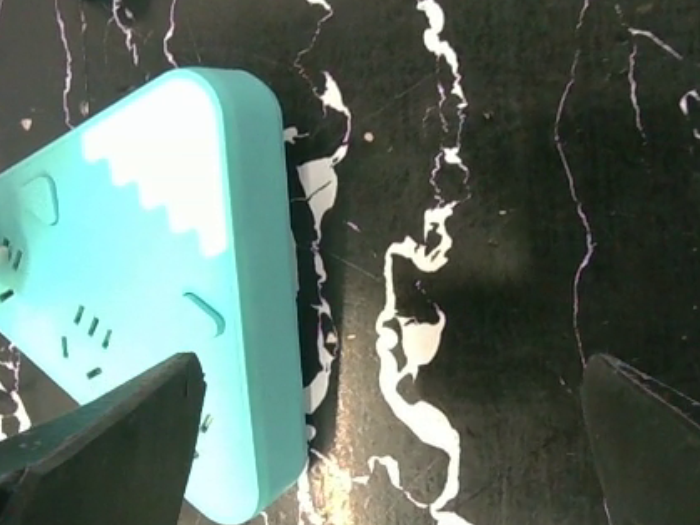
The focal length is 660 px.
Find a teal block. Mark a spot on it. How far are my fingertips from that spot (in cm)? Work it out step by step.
Where the fingertips would meet: at (391, 371), depth ≈ 14.9 cm
Teal block: at (142, 228), depth ≈ 18.9 cm
Ahead = object depth - fingertip depth = 18.9 - 14.9 = 4.0 cm
Right of the fingertips ≈ -7.3 cm
Down from the fingertips ≈ -3.6 cm
Total distance = √(ahead² + right² + down²) = √(4.0² + (-7.3)² + (-3.6)²) = 9.1 cm
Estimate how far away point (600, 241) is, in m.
0.20
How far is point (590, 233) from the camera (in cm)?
19.9
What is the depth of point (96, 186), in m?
0.19
